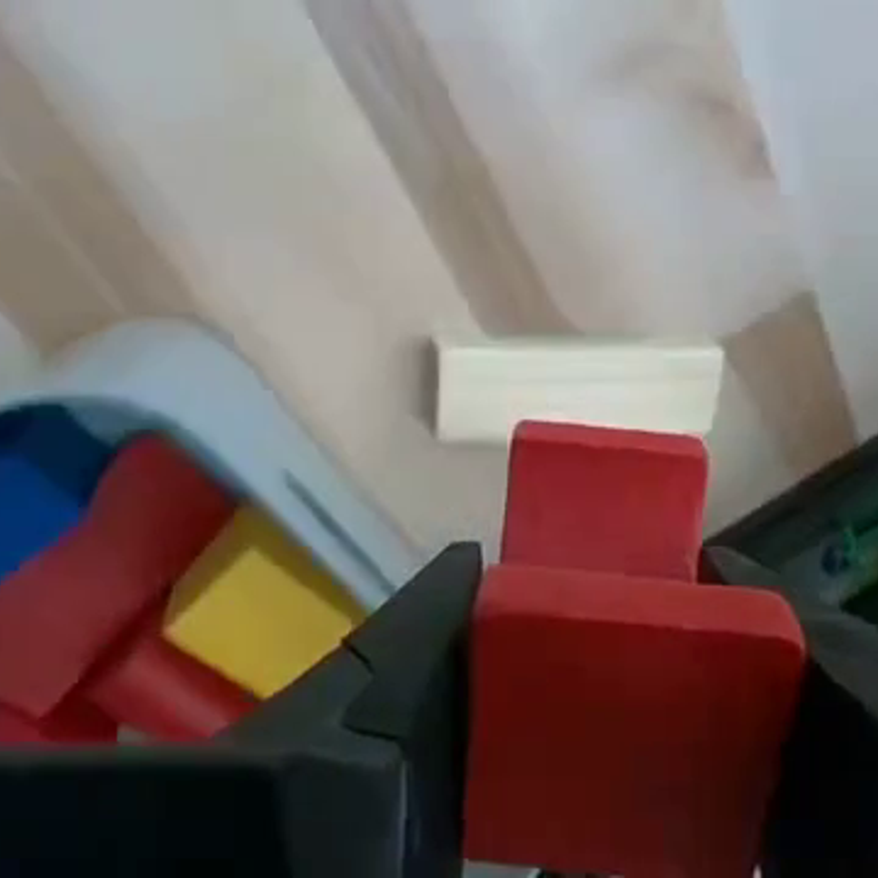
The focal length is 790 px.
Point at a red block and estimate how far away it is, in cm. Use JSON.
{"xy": [635, 671], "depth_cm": 7.2}
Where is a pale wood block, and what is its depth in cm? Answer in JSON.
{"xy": [640, 386], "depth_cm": 21.0}
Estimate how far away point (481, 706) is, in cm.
7.4
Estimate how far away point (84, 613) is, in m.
0.180
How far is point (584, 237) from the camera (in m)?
0.202
